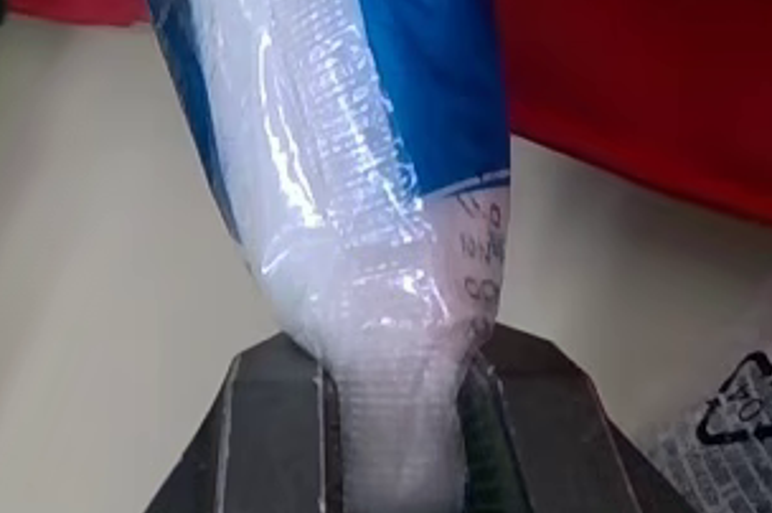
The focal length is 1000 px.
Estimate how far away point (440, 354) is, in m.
0.08
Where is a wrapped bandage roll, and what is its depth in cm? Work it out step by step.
Pixel: (336, 21)
Endpoints: (198, 149), (502, 58)
Size in the image = sqrt((502 - 198)**2 + (149 - 58)**2) = 317 px
Actual size ~ 2.9 cm
Distance from the camera = focal length * actual size / size in the image = 1000 * 2.9 / 317 = 9.1 cm
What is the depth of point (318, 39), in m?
0.09
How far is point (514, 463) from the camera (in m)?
0.07
